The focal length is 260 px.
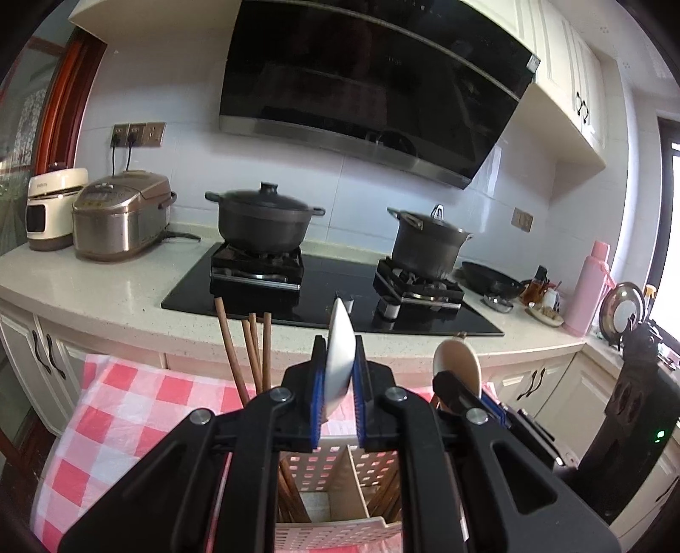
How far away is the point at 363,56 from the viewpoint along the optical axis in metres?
0.525

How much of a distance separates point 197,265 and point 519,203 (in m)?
1.419

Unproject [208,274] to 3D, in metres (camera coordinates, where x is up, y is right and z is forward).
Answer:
(0.014, -0.301, 0.552)

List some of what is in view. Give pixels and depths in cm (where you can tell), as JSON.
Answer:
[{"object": "red-and-white checked cloth", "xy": [127, 408]}, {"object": "rice cooker", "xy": [119, 217], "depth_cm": 44.8}, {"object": "wok", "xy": [488, 278], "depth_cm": 90.5}, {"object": "black hob", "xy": [331, 289], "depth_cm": 64.3}, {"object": "speckled counter", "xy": [106, 276]}, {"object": "white spoon", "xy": [339, 357], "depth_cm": 10.5}]

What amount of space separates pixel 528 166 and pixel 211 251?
1.486 meters

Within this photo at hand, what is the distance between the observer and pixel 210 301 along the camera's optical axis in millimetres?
449

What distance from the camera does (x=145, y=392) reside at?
0.313 m

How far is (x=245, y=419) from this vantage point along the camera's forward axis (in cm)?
6.3

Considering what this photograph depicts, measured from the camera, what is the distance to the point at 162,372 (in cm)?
36.7

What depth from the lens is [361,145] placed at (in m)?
0.762

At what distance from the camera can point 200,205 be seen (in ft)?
2.685

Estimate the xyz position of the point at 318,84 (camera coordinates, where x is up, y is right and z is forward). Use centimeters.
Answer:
(55.4, -5.8, 59.0)

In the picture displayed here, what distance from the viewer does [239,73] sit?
0.528 meters

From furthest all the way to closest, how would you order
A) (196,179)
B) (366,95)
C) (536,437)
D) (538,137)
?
(538,137), (196,179), (366,95), (536,437)

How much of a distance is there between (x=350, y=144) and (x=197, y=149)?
0.534 metres

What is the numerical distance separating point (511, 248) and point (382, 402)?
4.664 ft

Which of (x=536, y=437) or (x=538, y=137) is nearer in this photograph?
(x=536, y=437)

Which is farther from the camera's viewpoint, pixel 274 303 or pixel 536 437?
pixel 274 303
